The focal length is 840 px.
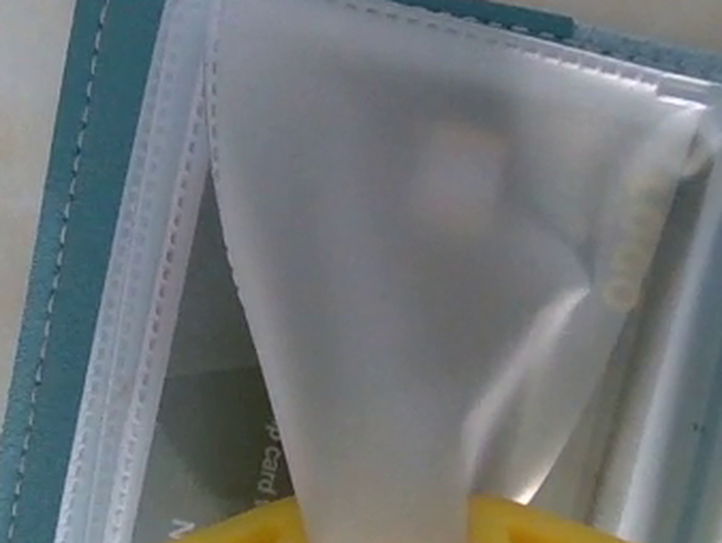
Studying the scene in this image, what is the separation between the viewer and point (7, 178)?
0.363 feet

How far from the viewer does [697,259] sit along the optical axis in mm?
88

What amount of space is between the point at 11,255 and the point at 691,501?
0.290ft

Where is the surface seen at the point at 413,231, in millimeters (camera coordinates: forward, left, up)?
(88, -6, 4)

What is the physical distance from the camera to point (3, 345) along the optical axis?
113 millimetres

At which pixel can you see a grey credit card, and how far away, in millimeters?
[212,435], 98 millimeters

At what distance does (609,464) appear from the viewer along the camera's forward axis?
9.3 cm

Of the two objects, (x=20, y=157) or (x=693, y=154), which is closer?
(x=693, y=154)

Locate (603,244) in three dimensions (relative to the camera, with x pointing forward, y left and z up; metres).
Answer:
(0.088, -0.026, 0.003)

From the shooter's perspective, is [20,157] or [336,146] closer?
[336,146]

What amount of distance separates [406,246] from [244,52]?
2.7cm

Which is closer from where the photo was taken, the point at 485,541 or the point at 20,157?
the point at 485,541

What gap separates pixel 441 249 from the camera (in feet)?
0.289

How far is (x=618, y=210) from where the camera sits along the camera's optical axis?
0.287 ft

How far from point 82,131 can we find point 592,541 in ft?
0.245

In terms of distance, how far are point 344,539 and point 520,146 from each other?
0.044 metres

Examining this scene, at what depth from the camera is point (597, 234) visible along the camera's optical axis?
8.8 centimetres

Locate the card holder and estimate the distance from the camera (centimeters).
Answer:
[50, 343], 10.5 centimeters

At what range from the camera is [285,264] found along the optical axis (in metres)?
0.089
